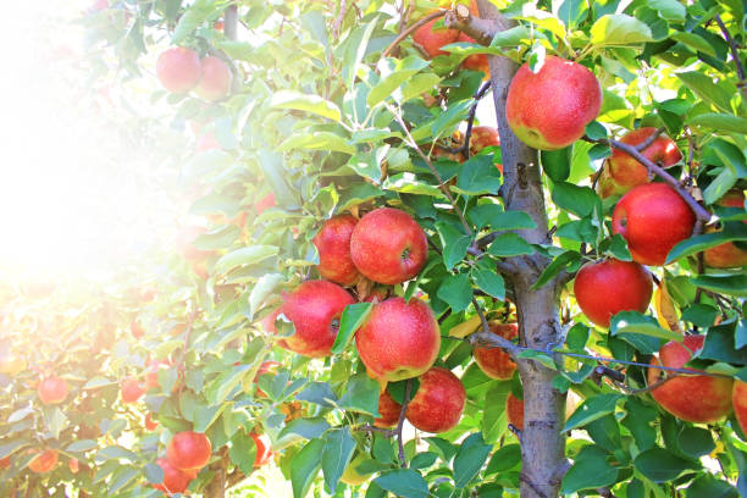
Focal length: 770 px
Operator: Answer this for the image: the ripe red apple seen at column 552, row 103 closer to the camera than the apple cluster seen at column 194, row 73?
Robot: yes
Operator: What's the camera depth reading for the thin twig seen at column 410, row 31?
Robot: 777 millimetres
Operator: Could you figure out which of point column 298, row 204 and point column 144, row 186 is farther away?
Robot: point column 144, row 186
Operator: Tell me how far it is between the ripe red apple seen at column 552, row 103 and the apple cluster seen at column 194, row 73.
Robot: 782 millimetres
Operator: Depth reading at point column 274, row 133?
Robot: 781 millimetres
